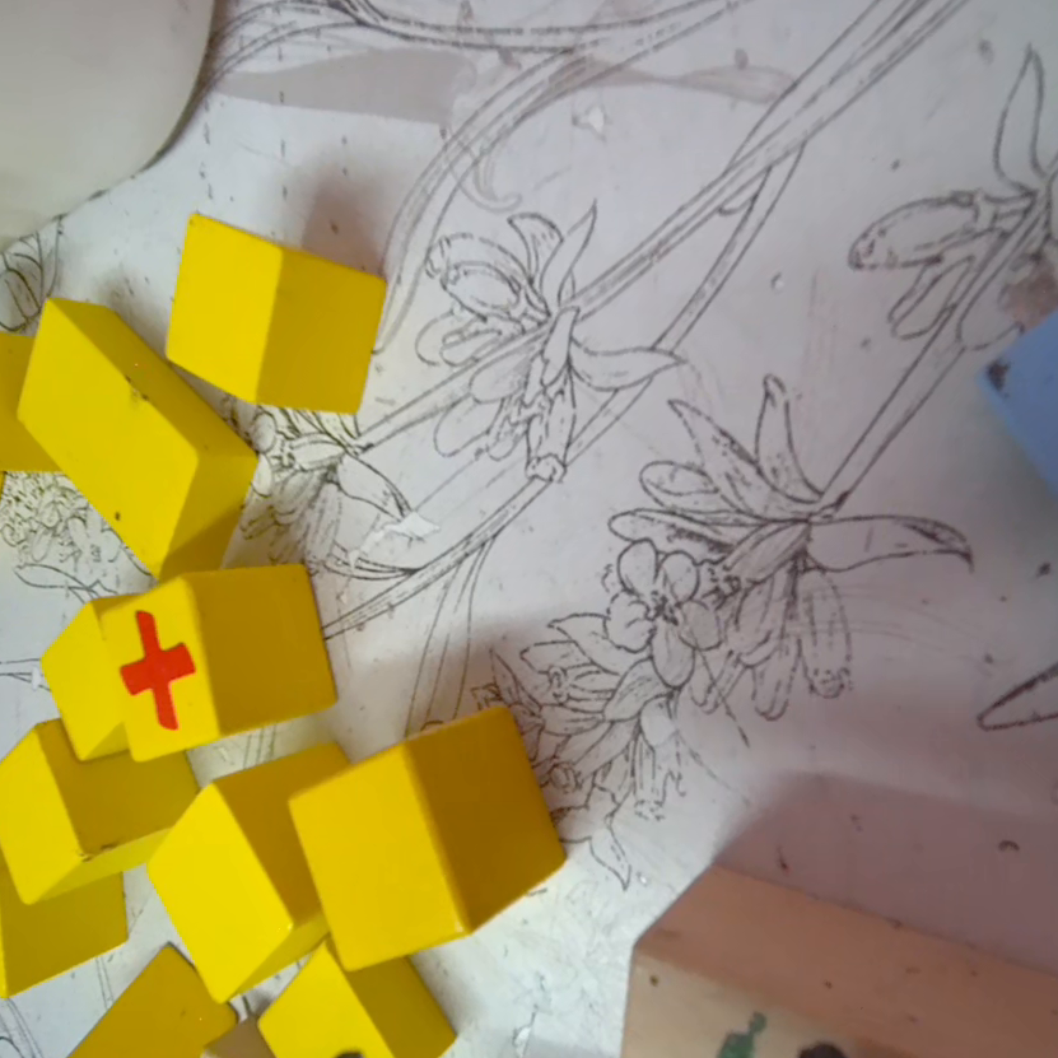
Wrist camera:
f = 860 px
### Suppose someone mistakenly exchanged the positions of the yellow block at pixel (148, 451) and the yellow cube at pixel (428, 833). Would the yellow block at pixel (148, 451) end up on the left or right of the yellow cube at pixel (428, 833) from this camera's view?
right

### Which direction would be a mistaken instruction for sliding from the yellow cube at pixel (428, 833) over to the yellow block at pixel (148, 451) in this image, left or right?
right

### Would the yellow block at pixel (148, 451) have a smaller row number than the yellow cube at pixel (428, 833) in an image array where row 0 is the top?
yes

